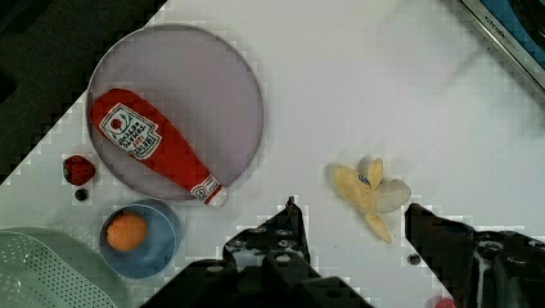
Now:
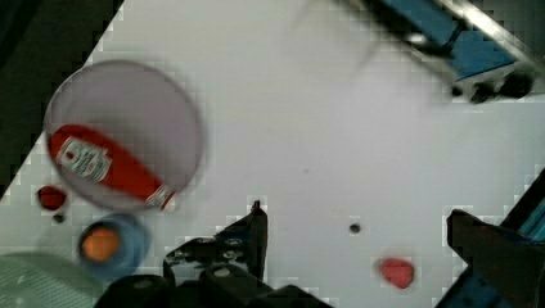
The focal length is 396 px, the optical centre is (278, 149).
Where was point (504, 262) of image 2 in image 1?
on the gripper
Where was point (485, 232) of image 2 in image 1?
on the gripper
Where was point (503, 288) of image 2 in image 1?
on the gripper
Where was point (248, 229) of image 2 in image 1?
on the gripper
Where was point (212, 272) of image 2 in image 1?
on the gripper
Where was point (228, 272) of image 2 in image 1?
on the gripper
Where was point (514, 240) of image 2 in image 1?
on the gripper
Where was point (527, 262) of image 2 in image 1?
on the gripper
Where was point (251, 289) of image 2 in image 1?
on the gripper
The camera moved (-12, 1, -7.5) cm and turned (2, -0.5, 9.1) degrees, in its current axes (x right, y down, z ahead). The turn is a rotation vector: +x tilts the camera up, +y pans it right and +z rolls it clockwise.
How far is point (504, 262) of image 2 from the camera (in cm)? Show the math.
In image 1: it moves with the camera, so can't triangulate
Depth by eye ≈ 13.1 cm
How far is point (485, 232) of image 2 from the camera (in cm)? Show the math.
In image 1: it moves with the camera, so can't triangulate
Depth by eye ≈ 14.4 cm
